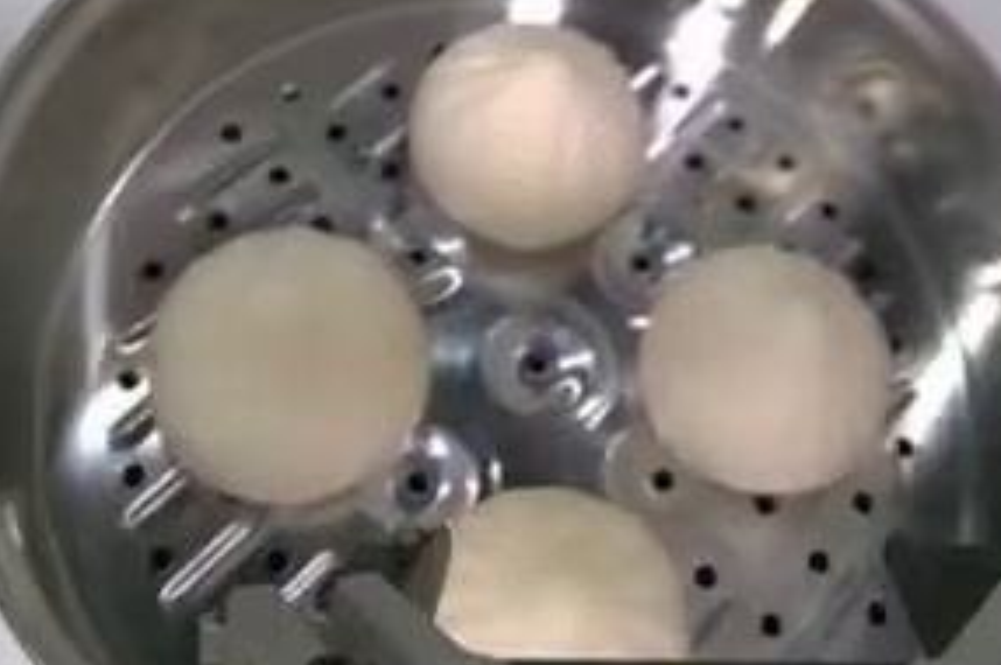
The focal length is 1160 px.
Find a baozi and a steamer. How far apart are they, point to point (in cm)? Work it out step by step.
Baozi: pixel (285, 358), depth ~ 29.4 cm
Steamer: pixel (12, 295), depth ~ 29.2 cm
Difference in the image plane ~ 7.0 cm
Depth difference = 29.4 - 29.2 = 0.2 cm
Total distance = sqrt(difference in the image plane**2 + depth difference**2) = sqrt(7.0**2 + 0.2**2) = 7.0 cm
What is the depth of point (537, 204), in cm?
35.5
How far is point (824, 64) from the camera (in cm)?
39.4
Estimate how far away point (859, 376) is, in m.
0.33
